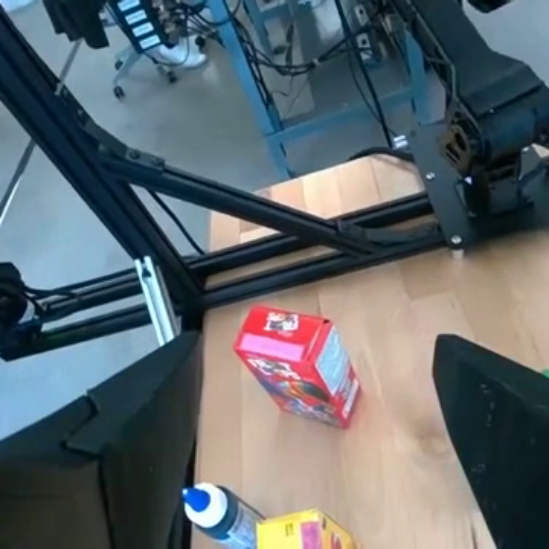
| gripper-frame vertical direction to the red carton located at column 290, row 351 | down |
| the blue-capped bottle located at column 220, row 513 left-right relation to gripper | left |
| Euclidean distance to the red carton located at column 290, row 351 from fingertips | 27 cm |
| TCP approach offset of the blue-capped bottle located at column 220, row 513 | 17 cm |
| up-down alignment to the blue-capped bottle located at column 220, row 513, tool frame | 23 cm down |
